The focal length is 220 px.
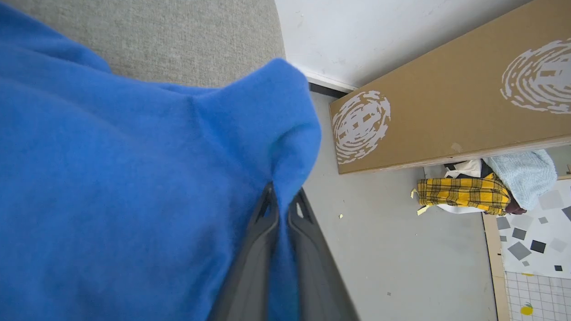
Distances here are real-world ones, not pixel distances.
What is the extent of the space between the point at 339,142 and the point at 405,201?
1.397ft

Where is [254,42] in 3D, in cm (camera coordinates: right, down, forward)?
(-2.8, -10.5, 19.8)

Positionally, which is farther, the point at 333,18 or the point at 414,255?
the point at 414,255

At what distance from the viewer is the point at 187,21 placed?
0.16 meters

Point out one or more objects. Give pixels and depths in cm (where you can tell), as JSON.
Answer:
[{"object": "long cardboard box", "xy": [448, 97], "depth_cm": 46.6}, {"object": "blue cloth", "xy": [130, 178]}]

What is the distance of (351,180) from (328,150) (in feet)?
0.44

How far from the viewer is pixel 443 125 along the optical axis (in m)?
0.48

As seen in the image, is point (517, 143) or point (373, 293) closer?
point (517, 143)

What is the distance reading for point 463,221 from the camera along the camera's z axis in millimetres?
1117

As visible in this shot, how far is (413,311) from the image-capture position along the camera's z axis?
0.80 m

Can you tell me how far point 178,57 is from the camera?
5.84 inches

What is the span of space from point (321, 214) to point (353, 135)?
25.5cm

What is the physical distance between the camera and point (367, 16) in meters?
0.44

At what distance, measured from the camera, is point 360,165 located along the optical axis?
2.158 ft

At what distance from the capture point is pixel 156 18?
0.474ft

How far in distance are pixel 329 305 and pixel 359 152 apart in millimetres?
646

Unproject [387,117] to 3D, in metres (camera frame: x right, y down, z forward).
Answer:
(0.265, -0.114, 0.586)

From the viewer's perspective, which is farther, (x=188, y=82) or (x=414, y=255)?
(x=414, y=255)
